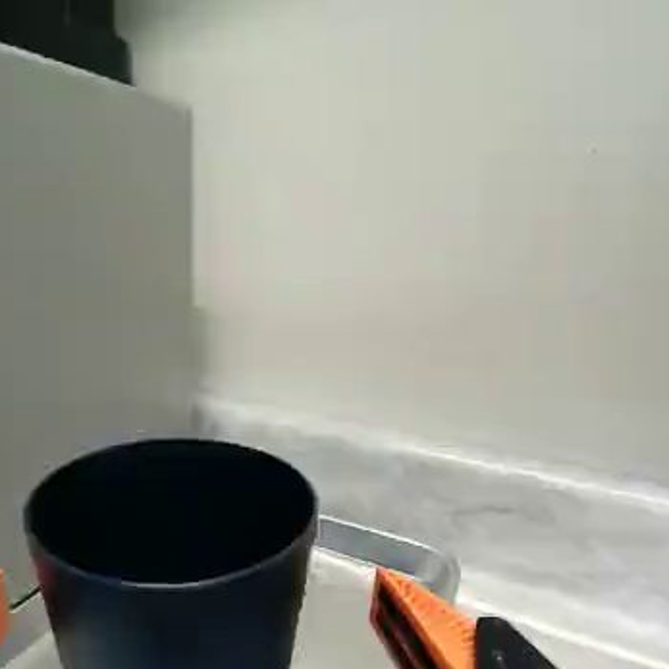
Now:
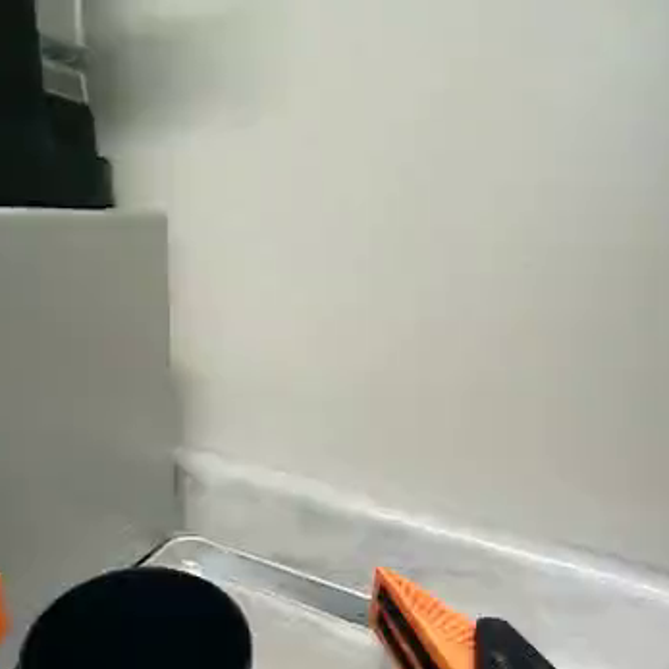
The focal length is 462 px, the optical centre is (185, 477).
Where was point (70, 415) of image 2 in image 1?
[86, 319]
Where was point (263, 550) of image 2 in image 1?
hidden
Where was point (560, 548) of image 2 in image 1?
[621, 479]
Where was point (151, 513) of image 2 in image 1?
hidden
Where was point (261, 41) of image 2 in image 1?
out of view
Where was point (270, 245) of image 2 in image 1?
[303, 155]
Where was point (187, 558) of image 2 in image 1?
hidden
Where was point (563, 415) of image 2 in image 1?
[629, 326]
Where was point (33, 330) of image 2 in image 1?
[49, 205]
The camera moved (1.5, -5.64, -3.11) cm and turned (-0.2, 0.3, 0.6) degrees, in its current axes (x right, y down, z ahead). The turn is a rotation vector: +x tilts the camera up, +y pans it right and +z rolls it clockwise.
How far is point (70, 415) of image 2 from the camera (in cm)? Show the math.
In image 1: (86, 319)
Lens distortion: small
Without the rotation = (86, 319) rotated by (0.2, -0.3, -0.6) degrees = (82, 318)
Disparity in y = 318 − 415 = -97 px
Pixels from centre = 318 − 477 = -159 px
Depth = (focal length × move down − pixels from centre × move ahead) / disparity = (462 × (-5.64) − (-159) × (-3.11)) / (-97) = (-2605.68 − 494.49) / (-97) = -3100.17 / (-97) = 32.0 cm
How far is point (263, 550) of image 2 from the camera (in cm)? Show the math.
In image 1: hidden, so can't triangulate
Estimated depth ≈ 47.1 cm
